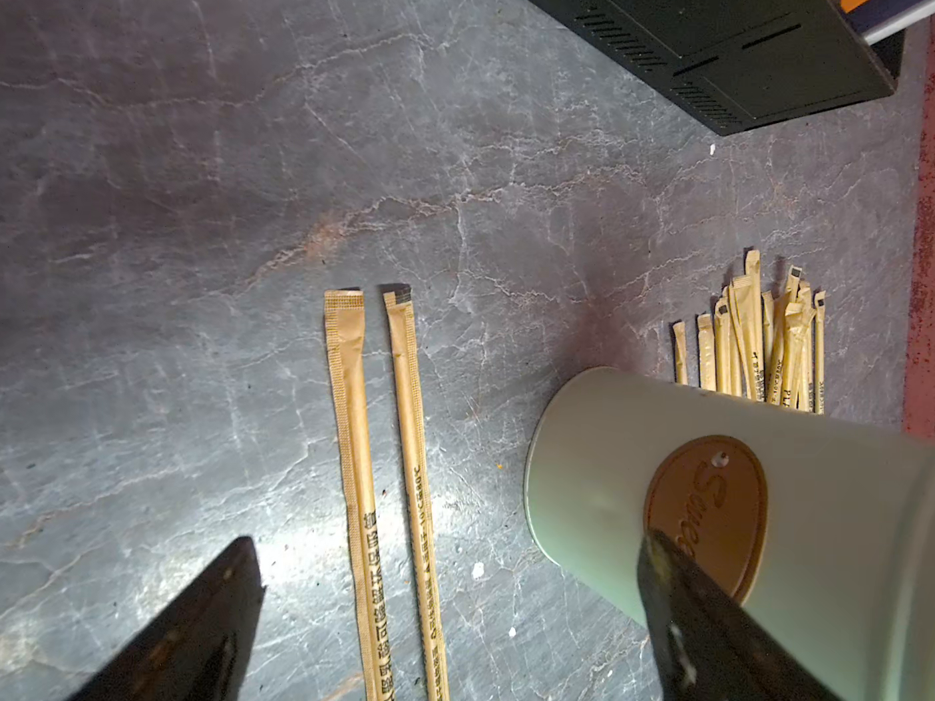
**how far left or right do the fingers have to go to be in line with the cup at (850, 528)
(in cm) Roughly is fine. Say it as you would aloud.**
Right: twelve centimetres.

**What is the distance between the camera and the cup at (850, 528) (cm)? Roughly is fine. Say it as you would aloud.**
Thirteen centimetres.

